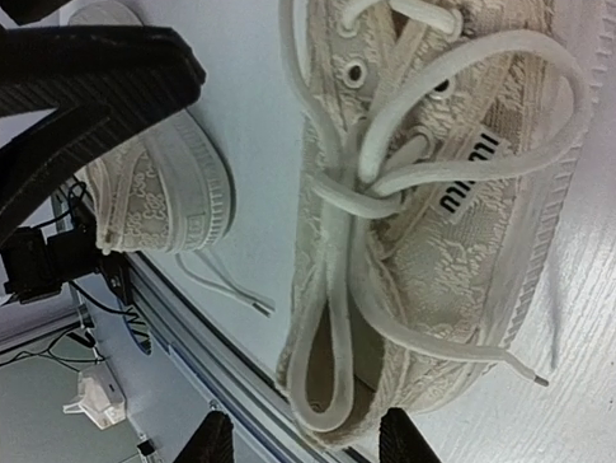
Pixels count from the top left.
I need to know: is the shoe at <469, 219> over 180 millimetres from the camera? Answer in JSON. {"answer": false}
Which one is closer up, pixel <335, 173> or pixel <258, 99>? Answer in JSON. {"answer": "pixel <335, 173>"}
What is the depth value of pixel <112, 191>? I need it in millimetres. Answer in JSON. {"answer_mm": 248}
